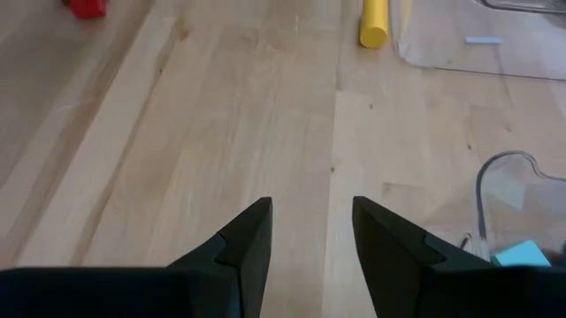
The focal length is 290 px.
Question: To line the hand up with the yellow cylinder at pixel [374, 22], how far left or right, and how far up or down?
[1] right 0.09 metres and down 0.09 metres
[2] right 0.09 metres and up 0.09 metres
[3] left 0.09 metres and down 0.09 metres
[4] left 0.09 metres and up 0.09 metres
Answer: 2

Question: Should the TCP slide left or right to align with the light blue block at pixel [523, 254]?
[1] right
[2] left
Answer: 1

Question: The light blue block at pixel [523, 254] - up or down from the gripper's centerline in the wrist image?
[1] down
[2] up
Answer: 1

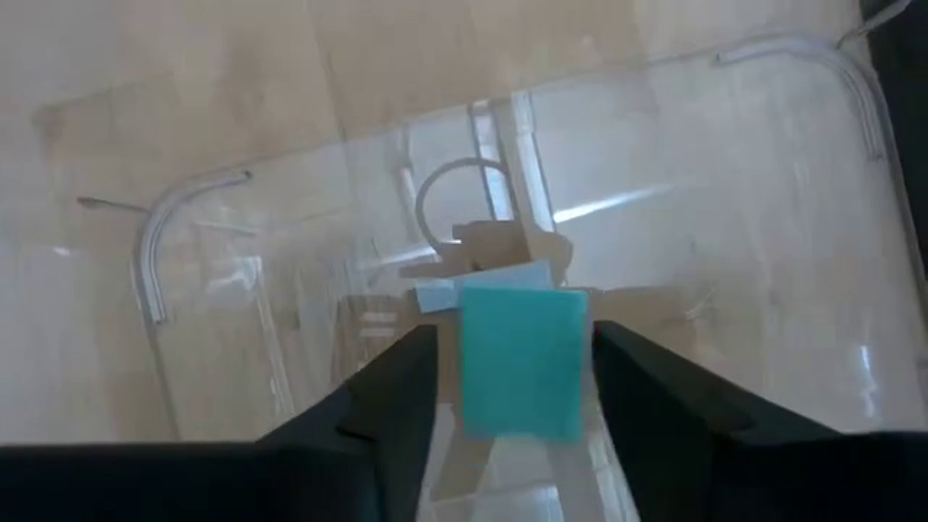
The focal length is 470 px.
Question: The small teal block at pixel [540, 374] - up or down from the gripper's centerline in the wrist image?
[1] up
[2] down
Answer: 2

